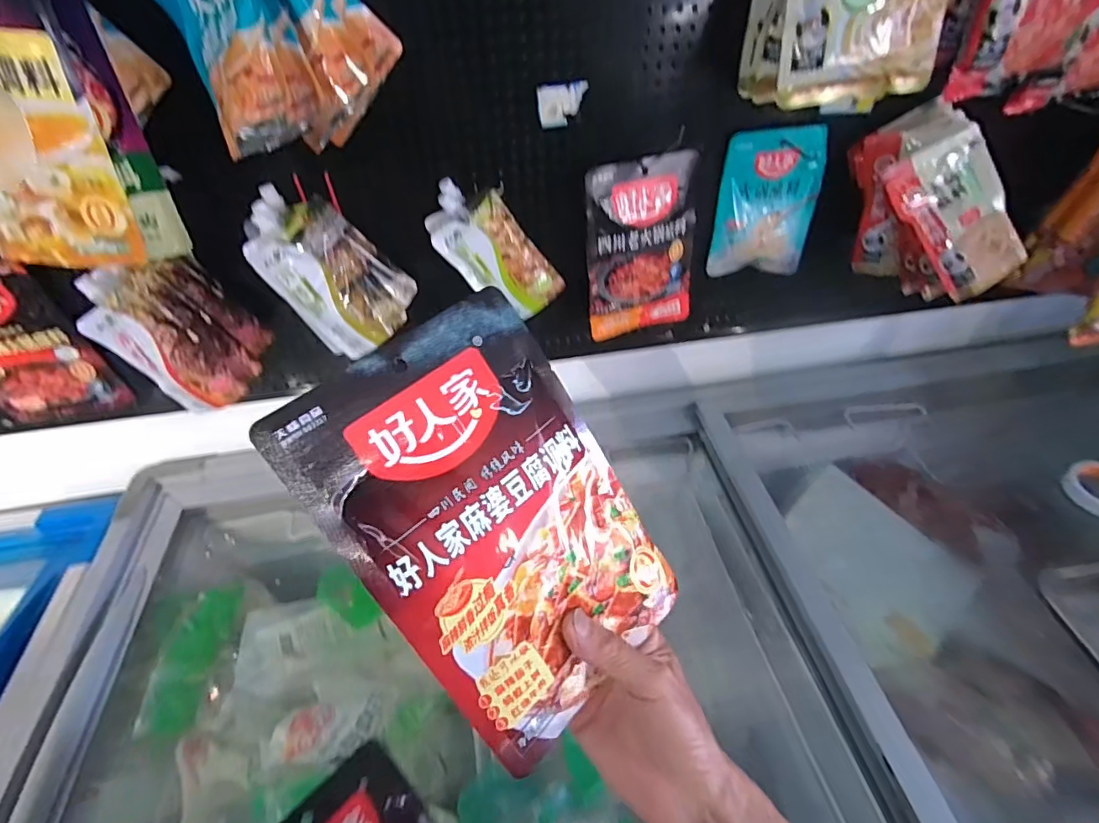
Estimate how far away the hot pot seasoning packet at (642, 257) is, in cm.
67.6
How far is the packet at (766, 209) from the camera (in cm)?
67.3
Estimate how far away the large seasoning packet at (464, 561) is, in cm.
30.6
